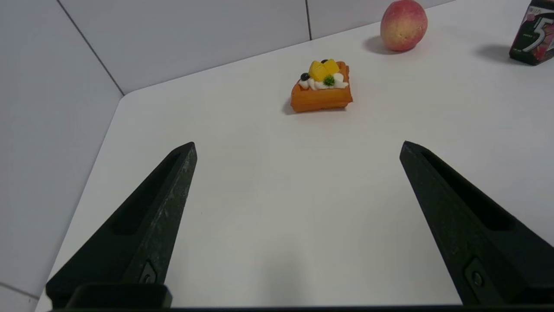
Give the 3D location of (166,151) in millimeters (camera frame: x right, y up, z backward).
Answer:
(-160, 4, -415)

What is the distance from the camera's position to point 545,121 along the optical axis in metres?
0.307

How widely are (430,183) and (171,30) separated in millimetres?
547

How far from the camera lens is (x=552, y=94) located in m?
0.332

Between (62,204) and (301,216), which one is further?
(62,204)

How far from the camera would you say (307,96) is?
38.5 centimetres

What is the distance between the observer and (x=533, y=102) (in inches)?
12.98

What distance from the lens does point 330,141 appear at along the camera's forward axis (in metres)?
0.357

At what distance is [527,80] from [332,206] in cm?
31.2

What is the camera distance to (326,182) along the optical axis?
0.314 metres

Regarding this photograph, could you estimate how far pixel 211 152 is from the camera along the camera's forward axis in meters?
0.392

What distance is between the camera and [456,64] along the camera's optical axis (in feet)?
1.350

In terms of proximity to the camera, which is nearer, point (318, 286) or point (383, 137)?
point (318, 286)

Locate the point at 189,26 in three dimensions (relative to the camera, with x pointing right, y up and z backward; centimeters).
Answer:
(-15.8, 23.9, -52.1)

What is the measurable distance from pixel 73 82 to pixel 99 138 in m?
0.094

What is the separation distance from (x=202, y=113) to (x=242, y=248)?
262 mm

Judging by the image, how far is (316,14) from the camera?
0.544 metres

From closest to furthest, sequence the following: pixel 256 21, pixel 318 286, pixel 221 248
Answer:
pixel 318 286 < pixel 221 248 < pixel 256 21

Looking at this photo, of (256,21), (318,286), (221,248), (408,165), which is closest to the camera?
(408,165)

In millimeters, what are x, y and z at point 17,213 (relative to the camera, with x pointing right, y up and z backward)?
(-274, -64, -295)

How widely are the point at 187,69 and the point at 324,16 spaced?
29.6 cm

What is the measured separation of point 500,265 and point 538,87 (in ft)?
1.326

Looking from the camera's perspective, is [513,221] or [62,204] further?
[62,204]
